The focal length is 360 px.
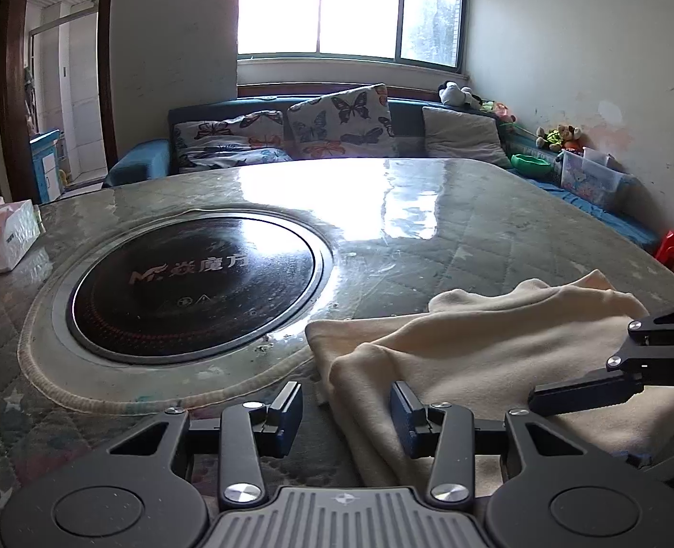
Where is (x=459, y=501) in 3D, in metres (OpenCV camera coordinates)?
(0.023, 0.042, 0.054)

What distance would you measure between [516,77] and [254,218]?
2888 millimetres

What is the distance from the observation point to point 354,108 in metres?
1.919

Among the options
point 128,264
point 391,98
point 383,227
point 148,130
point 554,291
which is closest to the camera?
point 554,291

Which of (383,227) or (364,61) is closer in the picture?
(383,227)

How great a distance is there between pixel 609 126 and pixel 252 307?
2.456m

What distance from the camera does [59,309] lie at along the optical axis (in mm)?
240

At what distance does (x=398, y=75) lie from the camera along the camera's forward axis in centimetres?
268.1

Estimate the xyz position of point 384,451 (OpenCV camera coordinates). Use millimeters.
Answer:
(20, 75, 137)

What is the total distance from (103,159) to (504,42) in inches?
169.92

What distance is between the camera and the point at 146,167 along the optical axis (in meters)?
1.222

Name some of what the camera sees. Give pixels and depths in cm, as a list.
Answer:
- quilted table [464,236]: 36.6 cm
- round black cooktop [196,284]: 27.9 cm

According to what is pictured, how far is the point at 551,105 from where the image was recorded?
204.9 centimetres

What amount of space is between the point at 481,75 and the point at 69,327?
3399mm

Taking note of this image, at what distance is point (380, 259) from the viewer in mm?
312

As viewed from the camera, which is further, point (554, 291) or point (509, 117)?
point (509, 117)

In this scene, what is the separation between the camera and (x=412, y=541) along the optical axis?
0.042 metres

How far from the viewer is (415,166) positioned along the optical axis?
0.623m
